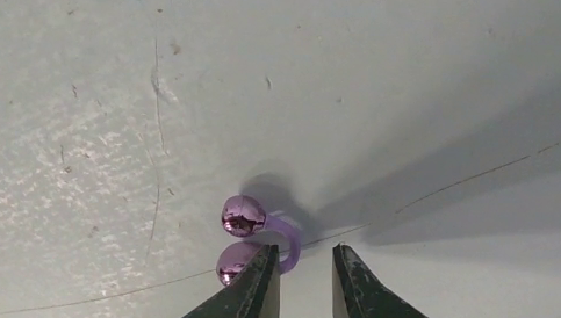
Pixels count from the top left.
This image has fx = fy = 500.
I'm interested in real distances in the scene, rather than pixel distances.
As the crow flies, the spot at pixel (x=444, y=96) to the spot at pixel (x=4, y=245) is 180 mm.
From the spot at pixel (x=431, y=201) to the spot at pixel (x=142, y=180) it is 91 mm.
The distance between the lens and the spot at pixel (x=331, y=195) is 146 mm.
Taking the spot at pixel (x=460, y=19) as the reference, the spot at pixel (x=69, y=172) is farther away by 60 mm.
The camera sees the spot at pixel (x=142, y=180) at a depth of 165 mm.
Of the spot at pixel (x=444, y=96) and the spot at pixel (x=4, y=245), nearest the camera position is the spot at pixel (x=444, y=96).
